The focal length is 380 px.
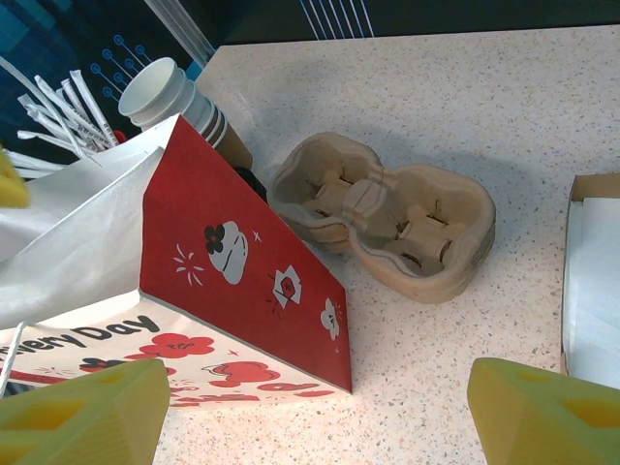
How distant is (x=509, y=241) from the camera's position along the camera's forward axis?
0.360 metres

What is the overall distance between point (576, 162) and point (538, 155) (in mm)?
35

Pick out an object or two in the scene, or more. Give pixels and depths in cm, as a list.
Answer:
- brown cardboard cup carrier (387, 218): 34.3 cm

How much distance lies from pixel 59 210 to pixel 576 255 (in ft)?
1.310

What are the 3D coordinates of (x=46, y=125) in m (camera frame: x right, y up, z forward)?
(-0.383, 0.161, 0.543)

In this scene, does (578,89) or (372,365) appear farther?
(578,89)

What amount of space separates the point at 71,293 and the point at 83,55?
2.266 feet

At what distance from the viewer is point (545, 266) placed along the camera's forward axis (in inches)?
13.21

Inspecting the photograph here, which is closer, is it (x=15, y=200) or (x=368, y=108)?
(x=15, y=200)

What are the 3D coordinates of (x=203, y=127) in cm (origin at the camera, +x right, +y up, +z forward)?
(-13.2, 13.4, 46.4)

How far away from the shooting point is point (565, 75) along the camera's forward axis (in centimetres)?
41.7

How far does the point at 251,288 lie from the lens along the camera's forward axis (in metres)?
0.242

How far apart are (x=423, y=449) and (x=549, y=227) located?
229mm

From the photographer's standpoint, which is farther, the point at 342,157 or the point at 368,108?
the point at 368,108

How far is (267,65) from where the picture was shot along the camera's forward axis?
2.256 ft

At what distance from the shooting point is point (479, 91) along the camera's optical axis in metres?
0.457

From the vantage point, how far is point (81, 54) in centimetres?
68.0

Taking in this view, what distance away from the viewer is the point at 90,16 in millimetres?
675
